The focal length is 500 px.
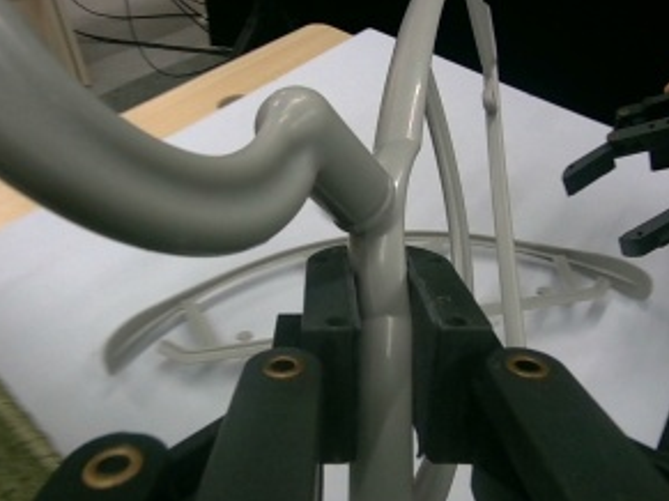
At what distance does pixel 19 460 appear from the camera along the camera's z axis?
0.293 meters

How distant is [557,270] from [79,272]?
15.77 inches

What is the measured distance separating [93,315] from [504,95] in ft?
1.705

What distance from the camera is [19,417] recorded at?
20.3cm

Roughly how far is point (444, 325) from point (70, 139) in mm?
56

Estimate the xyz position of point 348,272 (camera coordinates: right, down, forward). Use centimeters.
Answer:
(0.3, 0.4, 9.6)

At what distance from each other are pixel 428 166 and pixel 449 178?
27.9 cm

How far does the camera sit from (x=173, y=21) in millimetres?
1968

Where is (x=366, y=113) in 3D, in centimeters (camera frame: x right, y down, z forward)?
(3.7, -15.6, 56.8)

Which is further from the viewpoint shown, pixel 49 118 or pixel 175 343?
pixel 175 343

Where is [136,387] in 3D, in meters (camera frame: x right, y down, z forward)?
(-0.134, 0.093, 0.336)

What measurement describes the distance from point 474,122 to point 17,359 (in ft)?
1.631

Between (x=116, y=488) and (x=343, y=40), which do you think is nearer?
(x=116, y=488)

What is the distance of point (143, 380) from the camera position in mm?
340

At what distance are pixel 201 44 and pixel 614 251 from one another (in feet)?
5.835

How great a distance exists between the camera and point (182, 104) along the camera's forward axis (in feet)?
1.919

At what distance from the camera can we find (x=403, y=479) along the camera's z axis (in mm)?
79

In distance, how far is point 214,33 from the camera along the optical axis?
5.214 ft

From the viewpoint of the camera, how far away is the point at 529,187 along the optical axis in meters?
0.505

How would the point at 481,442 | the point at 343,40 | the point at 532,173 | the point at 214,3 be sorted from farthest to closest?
the point at 214,3, the point at 343,40, the point at 532,173, the point at 481,442

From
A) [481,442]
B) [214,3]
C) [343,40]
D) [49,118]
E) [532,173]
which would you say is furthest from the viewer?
[214,3]

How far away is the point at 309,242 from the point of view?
43.5 centimetres

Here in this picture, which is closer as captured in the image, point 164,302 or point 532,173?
point 164,302
